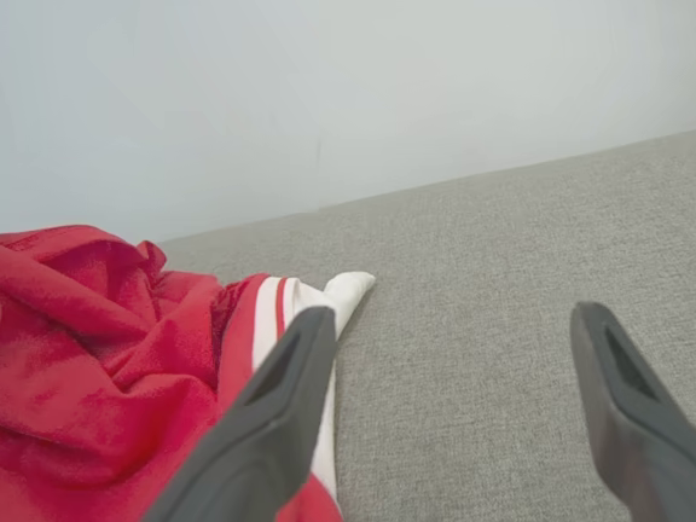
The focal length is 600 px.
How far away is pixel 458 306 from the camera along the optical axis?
28.1 cm

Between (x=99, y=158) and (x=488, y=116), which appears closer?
(x=488, y=116)

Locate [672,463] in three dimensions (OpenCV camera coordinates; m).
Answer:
(0.041, 0.026, 0.068)

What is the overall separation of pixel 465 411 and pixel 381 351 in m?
0.059

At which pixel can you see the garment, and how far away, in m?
(28, 394), 0.239 m

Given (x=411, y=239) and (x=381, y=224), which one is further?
(x=381, y=224)

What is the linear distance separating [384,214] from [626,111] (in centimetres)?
29.7

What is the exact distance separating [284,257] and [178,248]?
11.8 centimetres

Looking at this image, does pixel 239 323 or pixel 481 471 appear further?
pixel 239 323

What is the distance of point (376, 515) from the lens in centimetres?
19.9

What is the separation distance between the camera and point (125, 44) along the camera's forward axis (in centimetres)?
59.3

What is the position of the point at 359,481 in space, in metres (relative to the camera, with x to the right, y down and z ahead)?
(0.004, 0.080, 0.213)

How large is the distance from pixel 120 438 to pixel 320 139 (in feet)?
1.371

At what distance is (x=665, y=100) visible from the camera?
1.728 feet

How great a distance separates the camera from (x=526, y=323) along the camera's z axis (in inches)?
10.00

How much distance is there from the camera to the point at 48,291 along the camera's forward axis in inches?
11.02

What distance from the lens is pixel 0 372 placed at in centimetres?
24.5

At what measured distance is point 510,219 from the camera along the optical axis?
1.134 ft
